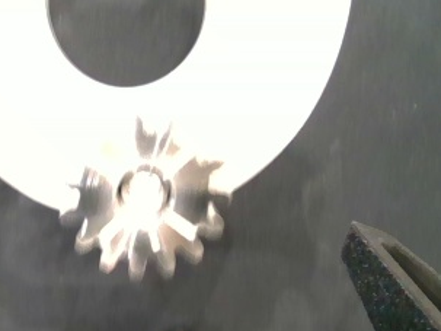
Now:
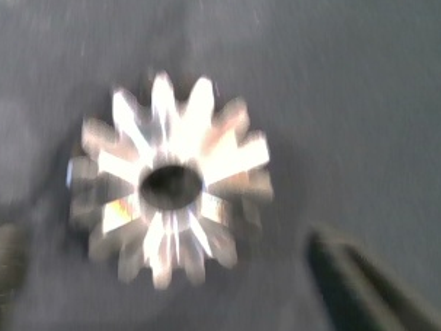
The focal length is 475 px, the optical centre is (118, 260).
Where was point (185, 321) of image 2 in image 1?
out of view
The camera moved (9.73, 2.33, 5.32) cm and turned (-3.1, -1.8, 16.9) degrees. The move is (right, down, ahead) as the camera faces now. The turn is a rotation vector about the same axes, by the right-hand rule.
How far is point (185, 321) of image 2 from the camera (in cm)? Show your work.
Same point in image 1: out of view, so can't triangulate
Depth by eye: about 16.6 cm
